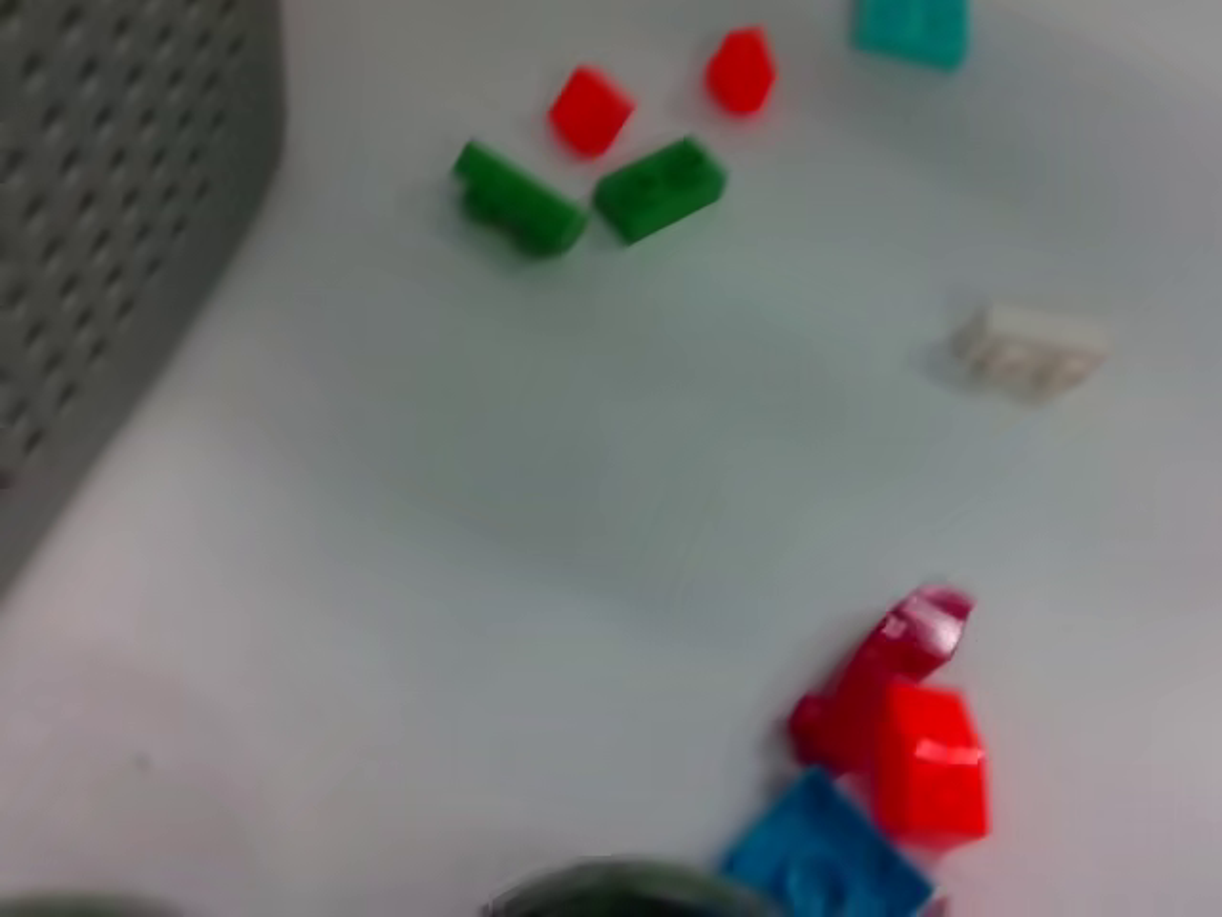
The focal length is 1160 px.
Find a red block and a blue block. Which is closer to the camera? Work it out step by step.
Red block: at (592, 109), depth ≈ 30.0 cm
Blue block: at (913, 29), depth ≈ 34.2 cm
Depths: 30.0 < 34.2
Closer: red block
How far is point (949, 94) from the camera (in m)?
0.34
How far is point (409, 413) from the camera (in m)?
0.26
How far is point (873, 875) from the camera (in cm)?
22.2
